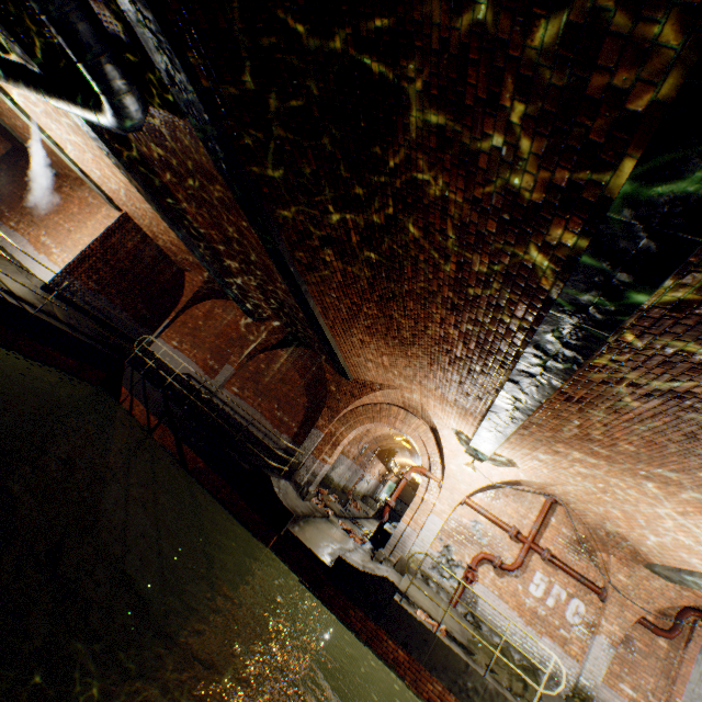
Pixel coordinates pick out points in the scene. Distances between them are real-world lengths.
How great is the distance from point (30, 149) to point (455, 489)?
20.7 metres

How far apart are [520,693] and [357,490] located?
623 inches

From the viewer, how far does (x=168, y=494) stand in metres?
11.1

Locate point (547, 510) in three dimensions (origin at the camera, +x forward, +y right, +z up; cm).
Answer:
(1081, 607, -492)

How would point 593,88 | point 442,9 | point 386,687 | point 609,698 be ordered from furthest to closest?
point 609,698, point 386,687, point 442,9, point 593,88

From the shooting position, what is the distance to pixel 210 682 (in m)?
8.69

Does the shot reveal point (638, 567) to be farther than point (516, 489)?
No

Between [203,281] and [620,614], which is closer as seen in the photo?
[620,614]

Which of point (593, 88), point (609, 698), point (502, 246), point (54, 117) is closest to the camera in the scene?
point (593, 88)

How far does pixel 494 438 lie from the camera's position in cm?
789

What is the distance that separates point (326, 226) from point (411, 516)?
32.4 ft

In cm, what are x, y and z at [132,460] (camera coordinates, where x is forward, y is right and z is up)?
(1183, -737, -368)

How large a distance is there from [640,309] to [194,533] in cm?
1179

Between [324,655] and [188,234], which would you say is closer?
[324,655]

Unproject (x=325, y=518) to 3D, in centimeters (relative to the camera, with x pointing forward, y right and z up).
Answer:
(1338, -98, -638)

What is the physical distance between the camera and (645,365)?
3.66m

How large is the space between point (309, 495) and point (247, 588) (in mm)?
3537

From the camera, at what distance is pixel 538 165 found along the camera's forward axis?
8.75 ft

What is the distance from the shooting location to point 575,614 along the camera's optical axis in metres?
9.76

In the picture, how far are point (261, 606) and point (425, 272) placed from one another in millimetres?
9787

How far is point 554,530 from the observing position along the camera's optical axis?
10664mm

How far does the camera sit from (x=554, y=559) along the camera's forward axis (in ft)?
33.4

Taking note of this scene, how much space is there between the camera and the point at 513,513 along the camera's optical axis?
1104 centimetres
